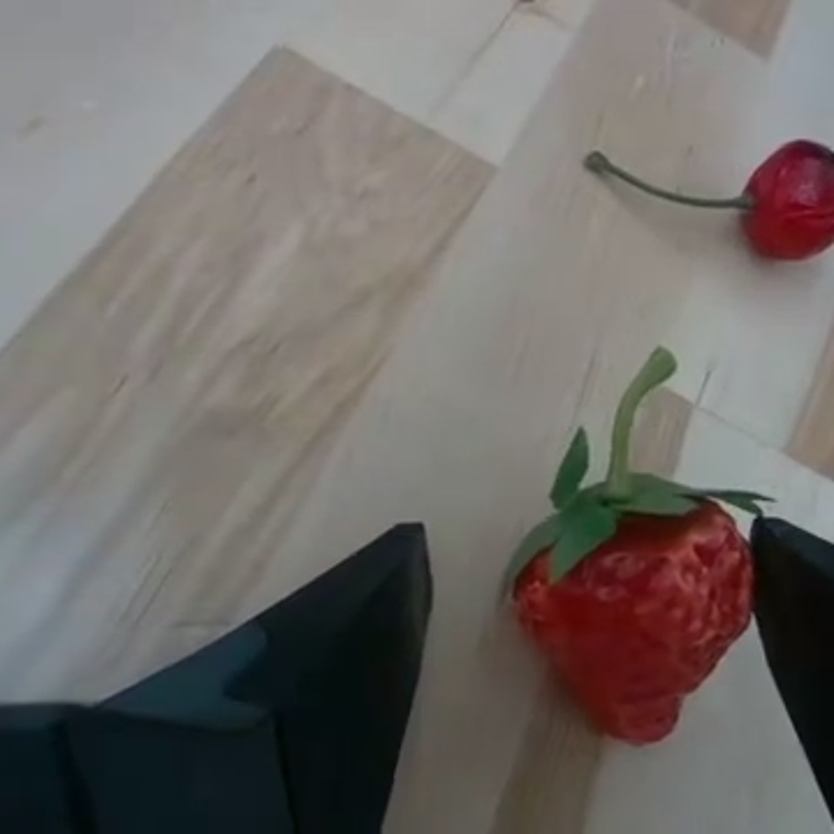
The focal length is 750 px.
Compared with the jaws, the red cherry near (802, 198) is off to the right.
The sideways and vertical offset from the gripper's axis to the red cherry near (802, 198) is 4.5 cm to the right and 4.7 cm up.
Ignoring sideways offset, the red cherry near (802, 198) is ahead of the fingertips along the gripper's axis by 5.3 cm.
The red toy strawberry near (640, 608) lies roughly 2.0 cm from the fingertips.
